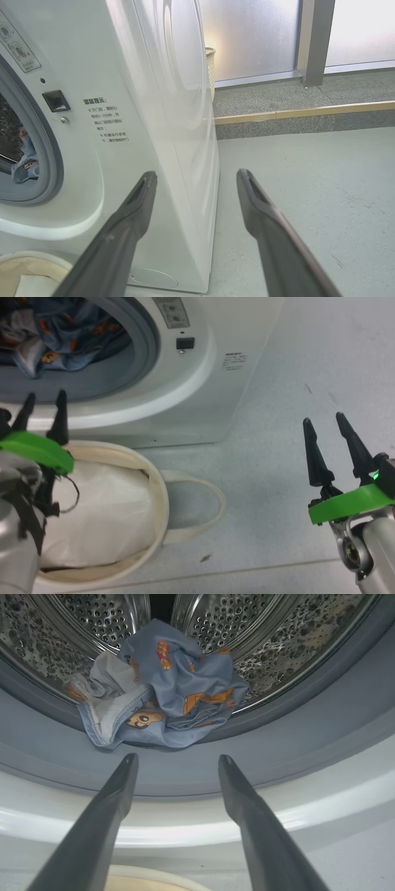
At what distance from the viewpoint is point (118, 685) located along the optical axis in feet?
0.680

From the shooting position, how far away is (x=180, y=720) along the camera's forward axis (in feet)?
0.741

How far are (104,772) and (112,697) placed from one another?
80 mm

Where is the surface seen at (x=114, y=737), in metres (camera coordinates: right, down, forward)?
(-0.090, -0.006, 0.212)

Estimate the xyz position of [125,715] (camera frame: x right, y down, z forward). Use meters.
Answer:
(-0.075, -0.029, 0.207)

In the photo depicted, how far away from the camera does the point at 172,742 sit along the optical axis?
0.224m

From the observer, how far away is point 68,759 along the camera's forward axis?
0.614ft

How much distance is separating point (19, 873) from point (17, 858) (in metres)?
0.020

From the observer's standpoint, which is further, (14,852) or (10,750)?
(14,852)

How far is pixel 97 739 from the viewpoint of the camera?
20.6 centimetres

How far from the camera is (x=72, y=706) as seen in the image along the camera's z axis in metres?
0.212

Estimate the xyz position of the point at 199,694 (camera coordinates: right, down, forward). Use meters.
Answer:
(0.002, -0.052, 0.220)

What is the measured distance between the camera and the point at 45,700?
19.9 centimetres

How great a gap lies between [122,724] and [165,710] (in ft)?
0.164

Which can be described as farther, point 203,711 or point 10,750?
point 203,711

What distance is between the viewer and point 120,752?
0.215 metres

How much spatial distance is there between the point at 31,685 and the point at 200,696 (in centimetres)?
17.6

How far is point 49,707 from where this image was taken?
199 mm

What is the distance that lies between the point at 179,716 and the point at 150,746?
0.047 metres

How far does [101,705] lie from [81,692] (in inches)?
1.32
